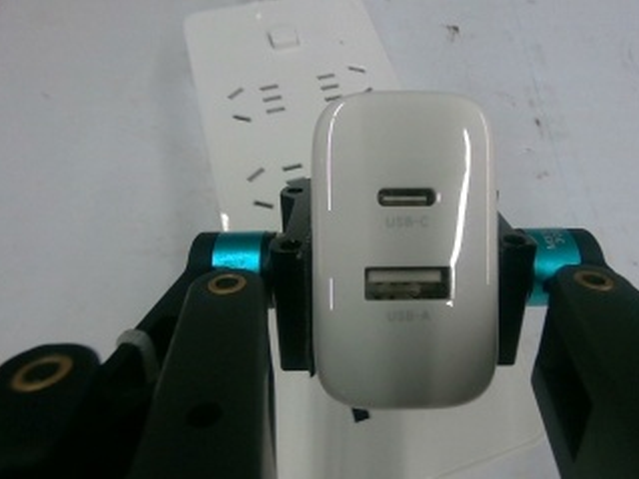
The real-world width of the charger seen at (x=403, y=263) is close to 1.3 in.
In the real world, the longest dimension of the charger seen at (x=403, y=263) is about 2.3 in.
